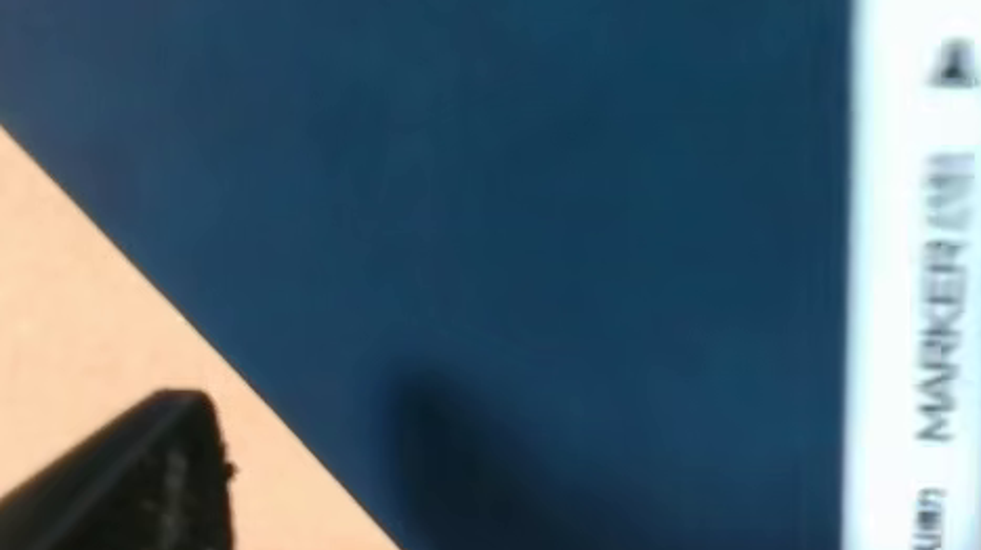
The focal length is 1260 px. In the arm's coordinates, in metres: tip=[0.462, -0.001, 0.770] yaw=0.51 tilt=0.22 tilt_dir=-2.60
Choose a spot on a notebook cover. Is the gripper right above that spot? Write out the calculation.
Notebook cover: pixel (528, 106)
Going straight down, the gripper lands at: (753, 350)
Gap right in the image ≈ -0.025 m
Gap up in the image ≈ 0.027 m
Image right, in the arm's axes = (cos(yaw), sin(yaw)) = (cos(0.51), sin(0.51)) = (0.873, 0.488)
Image up, in the arm's axes = (-sin(yaw), cos(yaw)) = (-0.488, 0.873)
Move = gap right × image right + gap up × image up = -0.025 × (0.873, 0.488) + 0.027 × (-0.488, 0.873) = (-0.035, 0.011) m
Target = tip + move = (0.462, -0.001) + (-0.035, 0.011) = (0.427, 0.010) m
Length of the move = √((-0.035)² + 0.011²) = 0.037 m
Lined up (within 0.02 m)? 0.037 ≥ 0.02, so no
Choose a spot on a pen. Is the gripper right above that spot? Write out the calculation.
Pen: pixel (956, 250)
Going straight down, the gripper lands at: (753, 350)
Gap right in the image ≈ 0.020 m
Gap up in the image ≈ 0.021 m
Image right, in the arm's axes = (cos(yaw), sin(yaw)) = (cos(0.51), sin(0.51)) = (0.873, 0.488)
Image up, in the arm's axes = (-sin(yaw), cos(yaw)) = (-0.488, 0.873)
Move = gap right × image right + gap up × image up = 0.020 × (0.873, 0.488) + 0.021 × (-0.488, 0.873) = (0.007, 0.028) m
Target = tip + move = (0.462, -0.001) + (0.007, 0.028) = (0.469, 0.027) m
Length of the move = √(0.007² + 0.028²) = 0.029 m
Lined up (within 0.02 m)? 0.029 ≥ 0.02, so no
